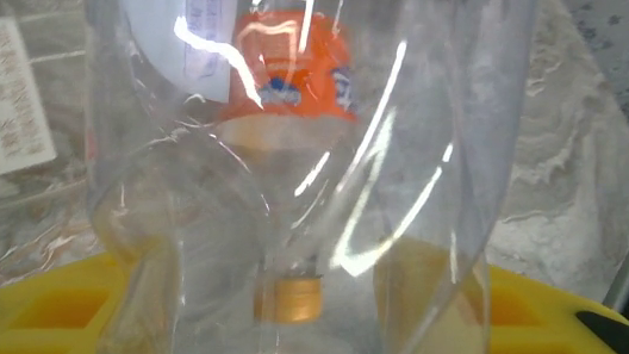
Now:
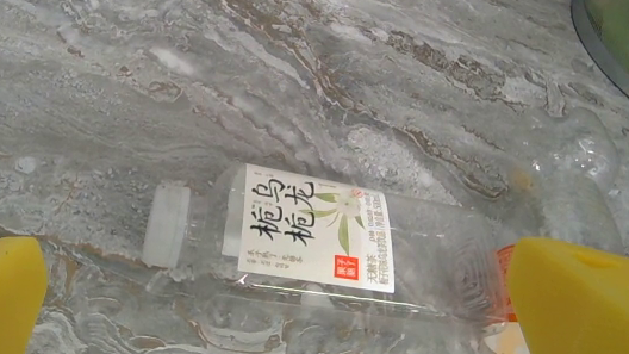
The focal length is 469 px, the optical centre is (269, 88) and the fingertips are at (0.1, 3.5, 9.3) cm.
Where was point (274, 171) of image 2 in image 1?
out of view
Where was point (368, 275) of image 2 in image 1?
[7, 152]
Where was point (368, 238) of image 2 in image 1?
out of view
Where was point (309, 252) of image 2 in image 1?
out of view
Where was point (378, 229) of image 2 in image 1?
[10, 78]
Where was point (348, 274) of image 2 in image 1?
out of view
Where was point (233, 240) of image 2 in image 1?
out of view
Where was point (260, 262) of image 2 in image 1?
out of view
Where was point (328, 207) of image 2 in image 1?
out of view
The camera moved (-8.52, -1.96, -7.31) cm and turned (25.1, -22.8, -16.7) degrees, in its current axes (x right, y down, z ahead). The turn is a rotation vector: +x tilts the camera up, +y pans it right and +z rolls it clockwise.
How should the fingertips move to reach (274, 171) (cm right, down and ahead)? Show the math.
Same point in image 1: out of view, so can't triangulate
Depth by eye ≈ 25.2 cm
Right of the camera = (x - centre x) * depth / focal length = (274 - 269) * 25.2 / 469 = 0.3 cm
Down from the camera = (y - centre y) * depth / focal length = (171 - 88) * 25.2 / 469 = 4.5 cm
Offset = (right, down, depth) - fingertips = (0.3, 4.5, 25.2) - (0.1, 3.5, 9.3) = (0.2, 1.0, 15.9) cm
Is that point where the fingertips would close? no
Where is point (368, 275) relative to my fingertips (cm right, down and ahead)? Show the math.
Same point in image 1: (7, 152)
Lens distortion: small
With the camera's turn undone = (7, 152) rotated by (-25.1, 22.8, 16.7) degrees = (162, 306)
Shift in x = 162 - 368 = -206 px
Pixels from centre = 162 - 269 = -107 px
Depth = (focal length * move right - pixels from centre * move ahead) / shift = (469 * (-8.52) - (-107) * (-7.31)) / (-206) = (-3995.88 - 782.17) / (-206) = -4778.05 / (-206) = 23.2 cm
Right of the camera = (x - centre x) * depth / focal length = (368 - 269) * 23.2 / 469 = 4.9 cm
Down from the camera = (y - centre y) * depth / focal length = (275 - 88) * 23.2 / 469 = 9.3 cm
Offset = (right, down, depth) - fingertips = (4.9, 9.3, 23.2) - (0.1, 3.5, 9.3) = (4.8, 5.8, 13.9) cm
Is that point where the fingertips would close? no
